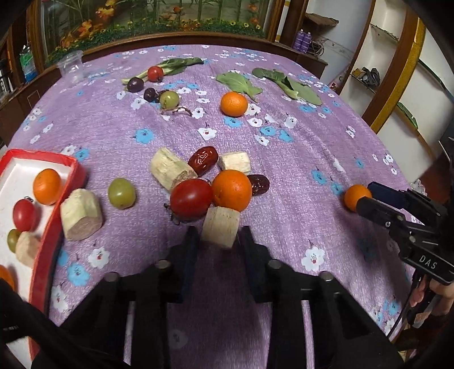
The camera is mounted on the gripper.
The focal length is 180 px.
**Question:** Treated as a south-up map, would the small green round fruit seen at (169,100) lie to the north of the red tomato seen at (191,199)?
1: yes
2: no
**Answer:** 2

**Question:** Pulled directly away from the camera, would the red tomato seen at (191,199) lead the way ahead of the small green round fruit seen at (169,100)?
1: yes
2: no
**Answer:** 2

